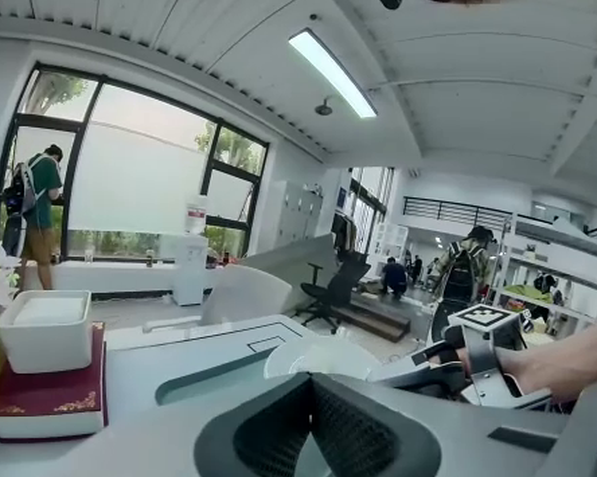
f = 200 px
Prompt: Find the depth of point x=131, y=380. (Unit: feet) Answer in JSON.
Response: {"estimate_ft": 0.7}

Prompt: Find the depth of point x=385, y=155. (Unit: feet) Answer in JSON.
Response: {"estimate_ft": 10.7}

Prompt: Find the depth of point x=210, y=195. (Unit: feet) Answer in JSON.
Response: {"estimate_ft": 9.8}

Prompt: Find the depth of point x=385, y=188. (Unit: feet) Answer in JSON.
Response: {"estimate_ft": 17.7}

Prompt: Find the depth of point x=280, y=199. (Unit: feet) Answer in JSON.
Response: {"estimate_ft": 10.1}

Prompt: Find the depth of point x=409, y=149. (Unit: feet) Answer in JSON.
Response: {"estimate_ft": 9.9}

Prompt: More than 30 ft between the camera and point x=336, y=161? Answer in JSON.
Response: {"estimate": false}

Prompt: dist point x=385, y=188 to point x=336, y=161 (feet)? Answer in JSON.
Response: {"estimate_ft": 7.1}

